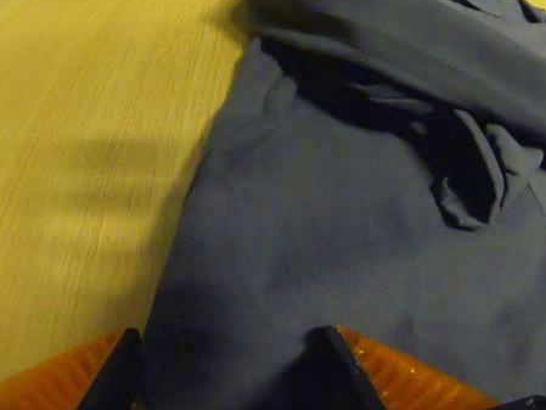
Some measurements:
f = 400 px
Give me the range from the camera to the grey button-up shirt at pixel x=404, y=218. Answer in cm. Roughly is fine. Don't use digits. Eighteen centimetres
how far apart point x=435, y=4 and the grey button-up shirt at pixel x=404, y=218
Answer in cm. Roughly is fine. Don't use digits. Fourteen centimetres
More than 35 centimetres between the camera and point x=397, y=59? True or false? False
I'd like the distance from the camera to point x=277, y=287. Answer in cm. Roughly is fine. Don't use digits. Sixteen centimetres
What is the Euclidean distance between point x=277, y=287 and point x=361, y=136? Answer in cm. Roughly is fine. Don't use digits. Eleven centimetres
Could you estimate how far point x=230, y=259 is from the camera? Answer in cm. Roughly is fine. Don't use digits. Sixteen centimetres
